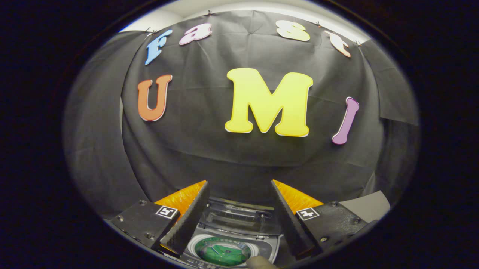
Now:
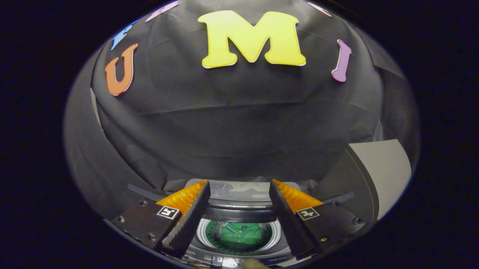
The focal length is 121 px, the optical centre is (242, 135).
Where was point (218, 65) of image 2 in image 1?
[237, 131]
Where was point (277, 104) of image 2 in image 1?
[278, 166]
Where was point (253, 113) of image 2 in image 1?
[258, 171]
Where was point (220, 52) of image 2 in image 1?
[241, 119]
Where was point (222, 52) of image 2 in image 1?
[242, 119]
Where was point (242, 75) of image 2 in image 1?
[254, 141]
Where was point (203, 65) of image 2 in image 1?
[226, 128]
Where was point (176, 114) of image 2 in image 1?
[195, 158]
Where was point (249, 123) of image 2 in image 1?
[253, 178]
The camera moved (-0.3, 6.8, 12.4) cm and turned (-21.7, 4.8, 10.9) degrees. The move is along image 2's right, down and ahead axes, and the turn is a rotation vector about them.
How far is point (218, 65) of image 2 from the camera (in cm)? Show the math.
Same point in image 1: (237, 131)
Lens distortion: too large to triangulate
Estimated depth ≈ 33.8 cm
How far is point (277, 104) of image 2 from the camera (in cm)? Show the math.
Same point in image 1: (278, 166)
Lens distortion: too large to triangulate
Estimated depth ≈ 45.1 cm
